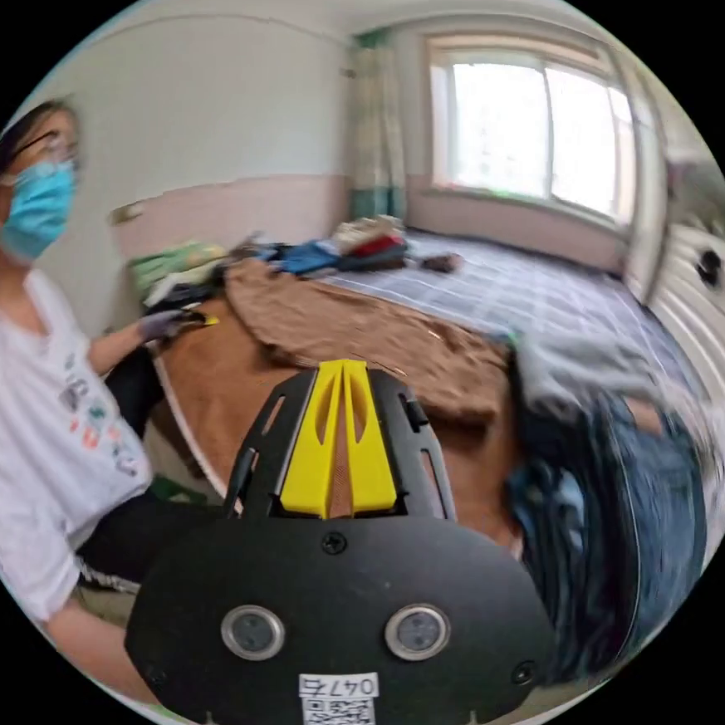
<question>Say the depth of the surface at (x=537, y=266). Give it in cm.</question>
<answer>Approx. 165.0 centimeters</answer>
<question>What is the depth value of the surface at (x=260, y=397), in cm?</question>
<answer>Approx. 55.7 centimeters</answer>
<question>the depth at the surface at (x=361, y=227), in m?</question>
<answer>Approx. 1.395 meters</answer>
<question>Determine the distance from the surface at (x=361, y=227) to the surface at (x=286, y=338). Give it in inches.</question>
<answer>Approx. 40.6 inches</answer>
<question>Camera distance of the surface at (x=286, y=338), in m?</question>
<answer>Approx. 0.800 meters</answer>
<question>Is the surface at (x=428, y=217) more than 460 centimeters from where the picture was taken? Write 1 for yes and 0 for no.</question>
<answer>0</answer>
